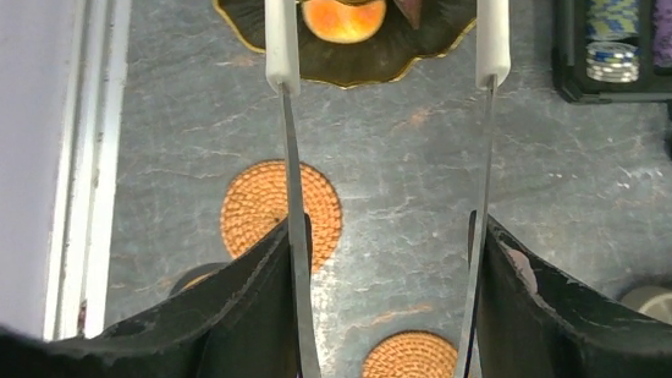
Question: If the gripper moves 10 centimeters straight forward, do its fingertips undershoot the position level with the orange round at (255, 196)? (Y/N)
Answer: Y

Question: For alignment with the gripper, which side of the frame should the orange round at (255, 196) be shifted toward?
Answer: right

